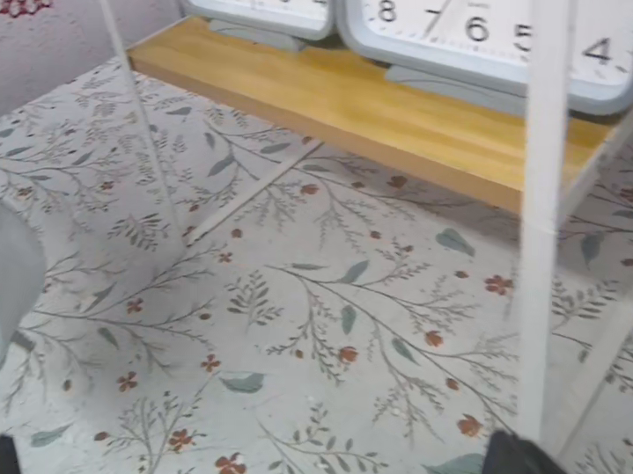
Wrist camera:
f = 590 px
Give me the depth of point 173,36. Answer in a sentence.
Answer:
The depth is 39.2 centimeters.
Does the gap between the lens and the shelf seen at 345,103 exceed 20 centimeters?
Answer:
yep
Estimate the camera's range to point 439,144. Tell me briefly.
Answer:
25.6 centimeters, roughly.
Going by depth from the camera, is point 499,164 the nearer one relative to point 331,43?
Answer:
yep
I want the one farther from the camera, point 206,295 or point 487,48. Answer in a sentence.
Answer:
Point 206,295 sits farther back.
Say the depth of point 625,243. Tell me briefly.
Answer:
About 43.3 centimeters from the camera.
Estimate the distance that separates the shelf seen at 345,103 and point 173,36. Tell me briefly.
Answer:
Approximately 16.7 centimeters.
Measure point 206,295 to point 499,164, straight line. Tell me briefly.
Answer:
About 26.5 centimeters.
